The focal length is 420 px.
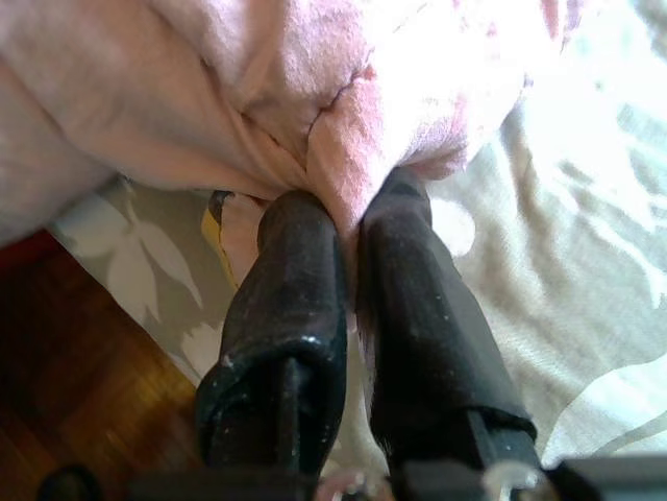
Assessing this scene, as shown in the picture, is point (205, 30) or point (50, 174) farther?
point (50, 174)

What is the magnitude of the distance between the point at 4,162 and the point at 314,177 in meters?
0.121

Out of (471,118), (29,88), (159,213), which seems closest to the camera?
(471,118)

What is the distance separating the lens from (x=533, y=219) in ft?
0.461

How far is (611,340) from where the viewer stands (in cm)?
13.2

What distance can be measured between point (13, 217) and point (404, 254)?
0.158 m

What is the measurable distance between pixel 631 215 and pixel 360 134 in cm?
12.1

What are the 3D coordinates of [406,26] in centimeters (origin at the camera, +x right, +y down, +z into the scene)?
(1.5, -4.2, 7.8)

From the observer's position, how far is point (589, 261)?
0.451 feet

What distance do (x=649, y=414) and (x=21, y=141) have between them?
0.218 meters

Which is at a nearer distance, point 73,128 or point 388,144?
point 388,144

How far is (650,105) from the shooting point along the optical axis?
149 mm

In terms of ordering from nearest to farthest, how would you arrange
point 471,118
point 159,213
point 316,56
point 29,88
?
point 316,56, point 471,118, point 29,88, point 159,213

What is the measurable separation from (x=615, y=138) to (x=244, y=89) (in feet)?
0.445

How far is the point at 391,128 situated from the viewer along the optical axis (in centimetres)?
7.4

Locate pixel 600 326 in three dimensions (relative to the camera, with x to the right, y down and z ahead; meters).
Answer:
(0.088, 0.025, 0.133)

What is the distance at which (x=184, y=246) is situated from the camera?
0.157 meters

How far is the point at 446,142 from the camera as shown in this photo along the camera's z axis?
0.101 meters

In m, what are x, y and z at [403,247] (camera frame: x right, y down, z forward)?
(0.011, 0.000, 0.063)

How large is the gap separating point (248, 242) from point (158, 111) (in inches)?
1.60

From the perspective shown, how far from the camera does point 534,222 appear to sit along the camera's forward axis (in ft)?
0.460

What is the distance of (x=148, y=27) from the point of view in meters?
0.095

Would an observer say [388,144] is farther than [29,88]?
No
